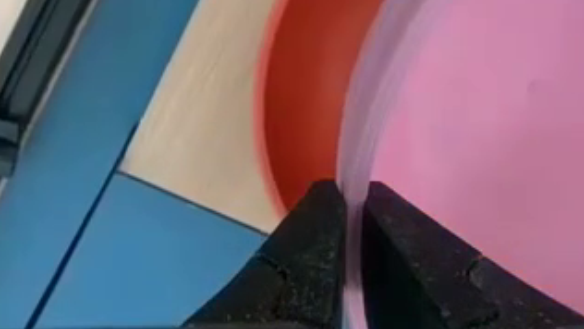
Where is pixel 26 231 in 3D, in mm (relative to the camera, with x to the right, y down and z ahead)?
(-122, 30, 279)

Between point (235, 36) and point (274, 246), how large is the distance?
157 mm

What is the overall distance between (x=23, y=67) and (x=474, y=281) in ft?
0.759

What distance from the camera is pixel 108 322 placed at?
0.938ft

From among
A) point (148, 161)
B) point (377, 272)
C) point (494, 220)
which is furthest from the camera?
point (148, 161)

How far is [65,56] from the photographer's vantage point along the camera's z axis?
25.5 cm

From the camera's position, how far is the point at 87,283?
0.274 meters

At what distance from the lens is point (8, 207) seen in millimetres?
274

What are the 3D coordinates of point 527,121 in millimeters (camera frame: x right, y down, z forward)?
(53, -10, 135)

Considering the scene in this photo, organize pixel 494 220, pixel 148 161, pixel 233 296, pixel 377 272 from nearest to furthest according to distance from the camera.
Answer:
1. pixel 233 296
2. pixel 377 272
3. pixel 494 220
4. pixel 148 161

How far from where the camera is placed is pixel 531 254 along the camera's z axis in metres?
0.145

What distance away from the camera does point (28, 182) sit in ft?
0.890

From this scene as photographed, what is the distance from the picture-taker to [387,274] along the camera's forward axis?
83 mm

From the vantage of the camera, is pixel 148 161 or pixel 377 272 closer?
pixel 377 272

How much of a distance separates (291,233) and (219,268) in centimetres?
19.5

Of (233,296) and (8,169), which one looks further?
(8,169)

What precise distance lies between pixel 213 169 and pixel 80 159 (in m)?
0.071

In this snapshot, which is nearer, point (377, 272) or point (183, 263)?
point (377, 272)

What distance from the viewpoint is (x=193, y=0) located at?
0.252 m

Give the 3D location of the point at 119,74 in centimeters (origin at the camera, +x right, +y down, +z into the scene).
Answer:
(-7.6, -4.0, 26.0)

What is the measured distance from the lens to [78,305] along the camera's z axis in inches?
10.94
